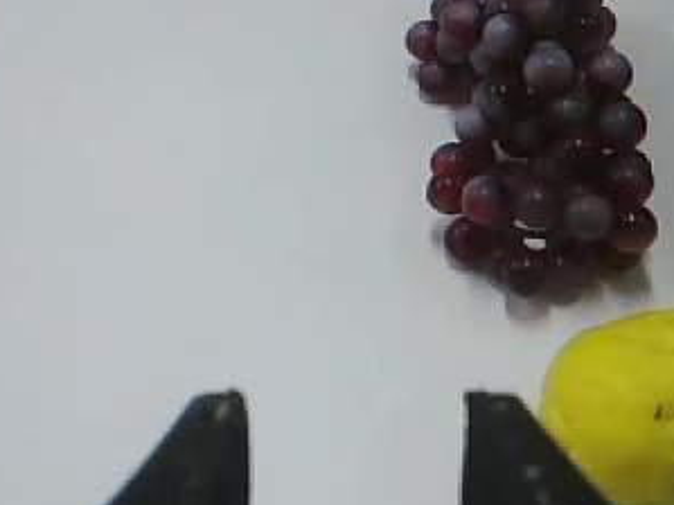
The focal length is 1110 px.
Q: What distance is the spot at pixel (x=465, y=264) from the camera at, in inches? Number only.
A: 16.5
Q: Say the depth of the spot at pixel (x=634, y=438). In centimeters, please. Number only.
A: 32.2
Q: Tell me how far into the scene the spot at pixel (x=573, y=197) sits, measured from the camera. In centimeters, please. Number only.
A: 39.0
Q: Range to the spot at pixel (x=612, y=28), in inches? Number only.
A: 17.0
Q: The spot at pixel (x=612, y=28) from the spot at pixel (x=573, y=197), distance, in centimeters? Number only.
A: 8.5
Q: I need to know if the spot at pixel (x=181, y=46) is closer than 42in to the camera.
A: yep
